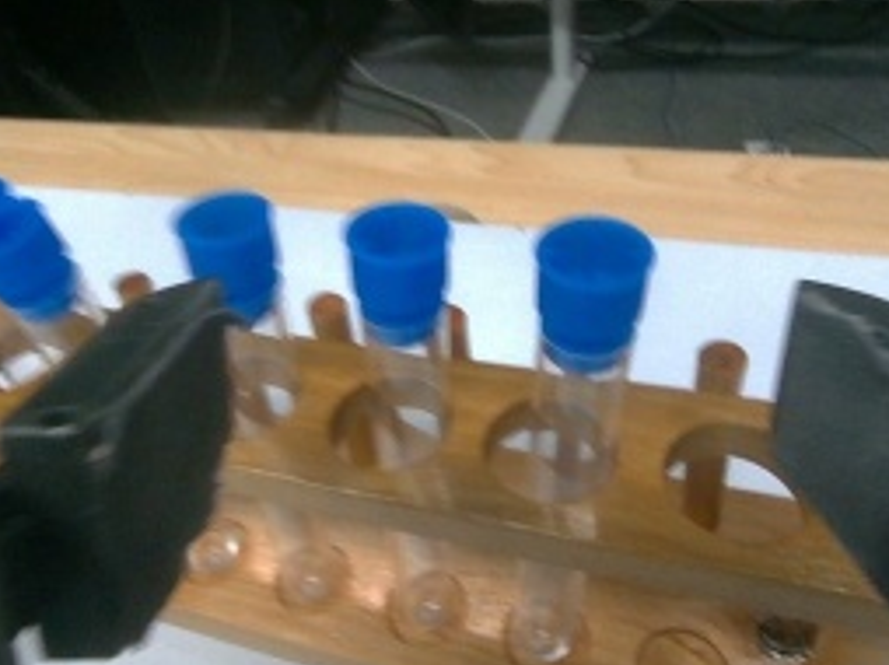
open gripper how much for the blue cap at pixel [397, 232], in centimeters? 1.4
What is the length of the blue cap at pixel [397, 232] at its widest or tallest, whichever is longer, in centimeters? 2.2
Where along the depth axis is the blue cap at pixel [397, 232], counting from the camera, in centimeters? 11.9
